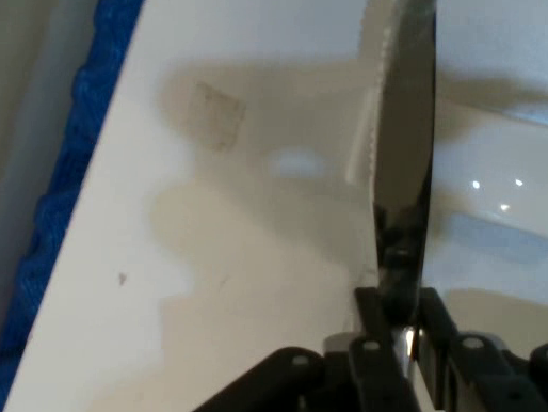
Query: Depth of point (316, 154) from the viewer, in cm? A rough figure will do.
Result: 21 centimeters
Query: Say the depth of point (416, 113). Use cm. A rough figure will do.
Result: 14 centimeters
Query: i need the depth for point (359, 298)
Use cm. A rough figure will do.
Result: 17 centimeters
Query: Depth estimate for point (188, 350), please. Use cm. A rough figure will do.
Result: 24 centimeters
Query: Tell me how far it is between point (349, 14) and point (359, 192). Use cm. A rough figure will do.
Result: 6 centimeters
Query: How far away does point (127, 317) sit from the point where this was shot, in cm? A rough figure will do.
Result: 24 centimeters
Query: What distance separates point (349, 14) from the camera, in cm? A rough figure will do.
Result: 21 centimeters
